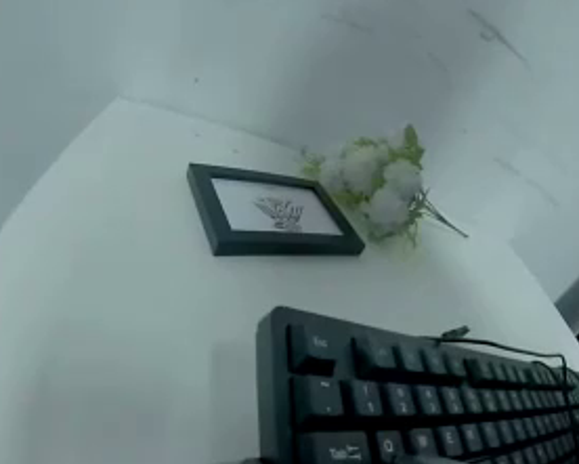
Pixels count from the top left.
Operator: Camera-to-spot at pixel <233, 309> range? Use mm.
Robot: ~211 millimetres
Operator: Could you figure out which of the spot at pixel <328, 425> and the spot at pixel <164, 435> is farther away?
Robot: the spot at pixel <164, 435>
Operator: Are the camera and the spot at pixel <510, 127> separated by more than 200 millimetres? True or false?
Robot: true
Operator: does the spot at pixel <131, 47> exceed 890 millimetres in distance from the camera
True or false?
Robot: false
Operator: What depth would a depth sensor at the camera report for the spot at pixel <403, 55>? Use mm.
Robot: ~412 millimetres
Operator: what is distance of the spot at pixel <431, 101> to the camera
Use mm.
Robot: ~453 millimetres
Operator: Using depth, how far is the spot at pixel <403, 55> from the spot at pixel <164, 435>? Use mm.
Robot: ~494 millimetres
